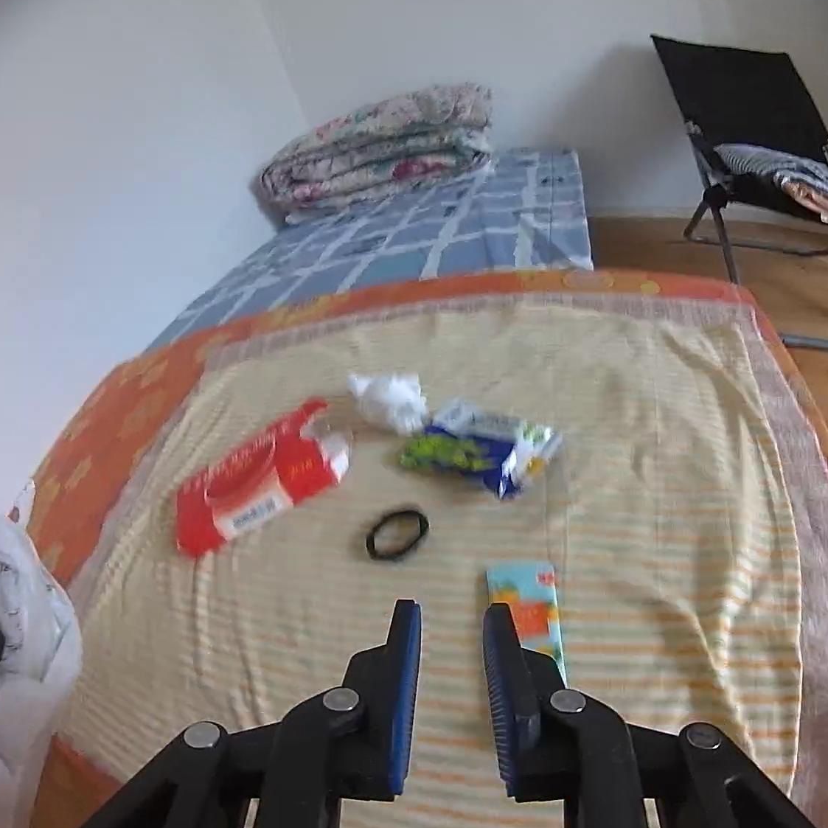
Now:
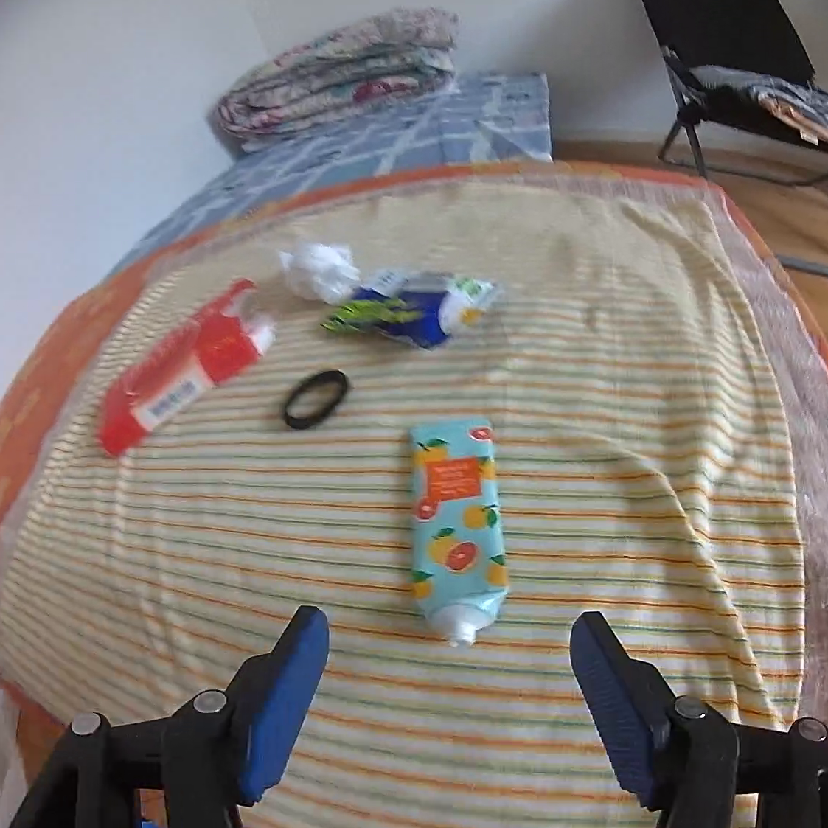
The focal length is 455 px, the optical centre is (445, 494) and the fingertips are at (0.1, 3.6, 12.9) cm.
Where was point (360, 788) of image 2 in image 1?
out of view
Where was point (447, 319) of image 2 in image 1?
[516, 469]
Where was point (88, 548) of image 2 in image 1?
[171, 644]
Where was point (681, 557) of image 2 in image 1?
[703, 683]
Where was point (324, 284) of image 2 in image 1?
[397, 418]
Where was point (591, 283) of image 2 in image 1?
[638, 427]
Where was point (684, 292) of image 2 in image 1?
[718, 432]
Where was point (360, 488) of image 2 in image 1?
[441, 621]
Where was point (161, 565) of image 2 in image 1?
[254, 673]
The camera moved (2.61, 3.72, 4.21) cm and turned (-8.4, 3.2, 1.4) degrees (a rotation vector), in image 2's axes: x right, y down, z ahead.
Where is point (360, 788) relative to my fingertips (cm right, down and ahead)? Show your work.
In image 1: out of view, so can't triangulate
Depth ≈ 14.6 cm
Right of the camera ≈ -3.2 cm
Down from the camera ≈ 11.3 cm
From the fingertips = (right, down, depth) - fingertips = (-3.2, 11.3, 14.6) - (0.1, 3.6, 12.9) = (-3.3, 7.7, 1.7) cm
Between the fingers? no
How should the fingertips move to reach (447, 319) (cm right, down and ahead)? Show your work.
In image 1: (516, 469)
Lens distortion: too large to triangulate
Depth ≈ 23.3 cm
Right of the camera ≈ 0.1 cm
Down from the camera ≈ -9.4 cm
From the fingertips = (right, down, depth) - fingertips = (0.1, -9.4, 23.3) - (0.1, 3.6, 12.9) = (0.0, -13.0, 10.4) cm
Between the fingers? no
